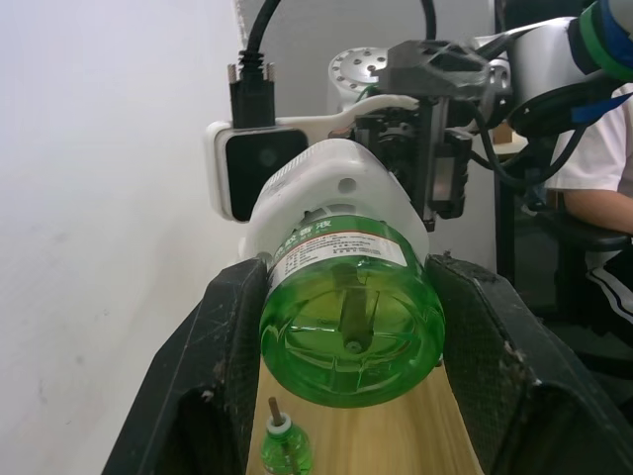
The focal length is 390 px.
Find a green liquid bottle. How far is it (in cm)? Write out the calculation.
Location: (352, 324)
Endpoints: (352, 216), (352, 407)
Span in the image = 407 − 216 = 191 px
Real span ≈ 4.6 cm
Distance from the camera = focal length × real span ÷ span in the image = 390 × 4.6 ÷ 191 = 9.4 cm
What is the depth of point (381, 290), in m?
0.08
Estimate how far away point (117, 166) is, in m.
0.36
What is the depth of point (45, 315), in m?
0.27
